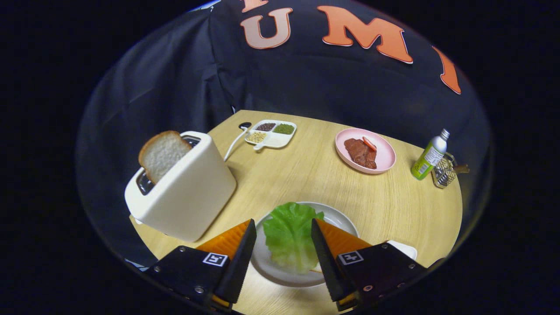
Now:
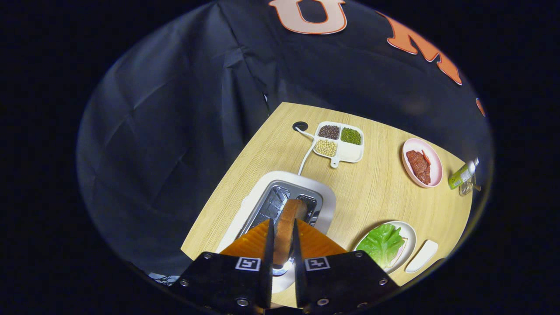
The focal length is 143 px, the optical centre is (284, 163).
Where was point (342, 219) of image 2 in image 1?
[253, 198]
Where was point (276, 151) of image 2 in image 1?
[218, 143]
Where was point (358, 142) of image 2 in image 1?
[289, 133]
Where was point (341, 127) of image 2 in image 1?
[278, 123]
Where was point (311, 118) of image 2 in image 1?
[256, 119]
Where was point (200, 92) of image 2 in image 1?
[179, 98]
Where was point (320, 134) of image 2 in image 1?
[257, 128]
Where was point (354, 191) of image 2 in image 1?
[272, 172]
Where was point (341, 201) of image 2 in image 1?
[256, 181]
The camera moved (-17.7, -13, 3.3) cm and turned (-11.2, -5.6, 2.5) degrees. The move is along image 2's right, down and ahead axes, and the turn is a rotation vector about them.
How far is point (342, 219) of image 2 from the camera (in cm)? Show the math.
In image 1: (253, 198)
Lens distortion: too large to triangulate
Depth ≈ 30.3 cm
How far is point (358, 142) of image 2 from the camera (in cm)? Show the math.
In image 1: (289, 133)
Lens distortion: too large to triangulate
Depth ≈ 39.7 cm
